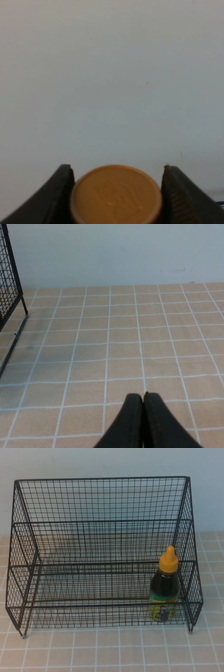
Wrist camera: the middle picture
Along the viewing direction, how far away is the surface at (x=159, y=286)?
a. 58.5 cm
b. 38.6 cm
a. 58.5 cm

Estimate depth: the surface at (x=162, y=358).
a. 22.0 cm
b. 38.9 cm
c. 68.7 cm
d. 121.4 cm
b. 38.9 cm

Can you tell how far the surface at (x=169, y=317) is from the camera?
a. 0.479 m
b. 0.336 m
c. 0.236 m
a. 0.479 m

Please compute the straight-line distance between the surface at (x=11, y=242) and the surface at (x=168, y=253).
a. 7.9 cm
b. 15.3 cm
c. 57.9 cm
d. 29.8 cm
d. 29.8 cm

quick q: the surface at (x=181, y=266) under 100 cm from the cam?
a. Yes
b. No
a. Yes

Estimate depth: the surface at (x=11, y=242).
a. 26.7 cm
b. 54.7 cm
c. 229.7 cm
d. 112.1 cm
b. 54.7 cm

